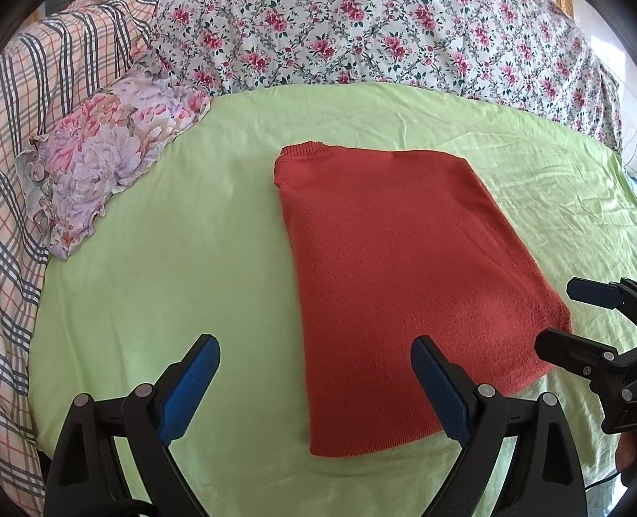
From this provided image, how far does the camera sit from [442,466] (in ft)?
0.421

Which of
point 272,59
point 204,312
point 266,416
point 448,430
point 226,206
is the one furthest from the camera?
point 272,59

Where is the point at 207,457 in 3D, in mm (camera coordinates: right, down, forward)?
(-86, 153, 137)

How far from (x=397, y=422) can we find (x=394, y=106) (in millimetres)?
488

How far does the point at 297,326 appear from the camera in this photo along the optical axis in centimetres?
20.6

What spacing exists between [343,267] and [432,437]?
0.524 ft

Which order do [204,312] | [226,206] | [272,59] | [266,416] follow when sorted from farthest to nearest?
[272,59]
[226,206]
[204,312]
[266,416]

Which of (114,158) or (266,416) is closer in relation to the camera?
(266,416)

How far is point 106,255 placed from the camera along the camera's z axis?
10.78 inches

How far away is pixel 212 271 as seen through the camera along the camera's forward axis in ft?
0.809

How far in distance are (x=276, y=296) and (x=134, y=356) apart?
0.161 m

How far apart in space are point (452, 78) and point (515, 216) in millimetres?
334

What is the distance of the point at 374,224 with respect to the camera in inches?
9.02

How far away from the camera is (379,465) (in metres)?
0.134

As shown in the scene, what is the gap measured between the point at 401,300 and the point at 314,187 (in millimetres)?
156

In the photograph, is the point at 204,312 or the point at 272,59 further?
the point at 272,59

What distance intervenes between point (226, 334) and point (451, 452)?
0.215 m

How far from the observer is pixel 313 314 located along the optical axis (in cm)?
19.1

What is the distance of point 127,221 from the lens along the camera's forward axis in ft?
1.028

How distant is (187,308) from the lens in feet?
0.725

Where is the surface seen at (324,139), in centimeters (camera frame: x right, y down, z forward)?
(1.0, -18.6, 36.7)

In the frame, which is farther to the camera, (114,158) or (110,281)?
(114,158)

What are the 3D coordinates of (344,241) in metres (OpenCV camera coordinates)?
(0.023, -0.015, 0.221)
